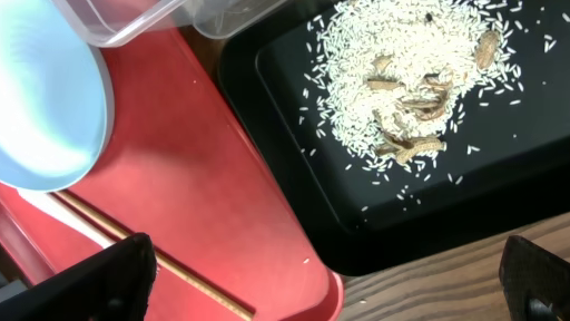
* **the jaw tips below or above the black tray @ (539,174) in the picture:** below
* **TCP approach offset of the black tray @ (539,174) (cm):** 14
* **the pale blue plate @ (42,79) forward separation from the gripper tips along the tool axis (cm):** 22
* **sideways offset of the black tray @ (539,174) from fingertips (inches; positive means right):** 6
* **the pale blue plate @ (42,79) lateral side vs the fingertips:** left
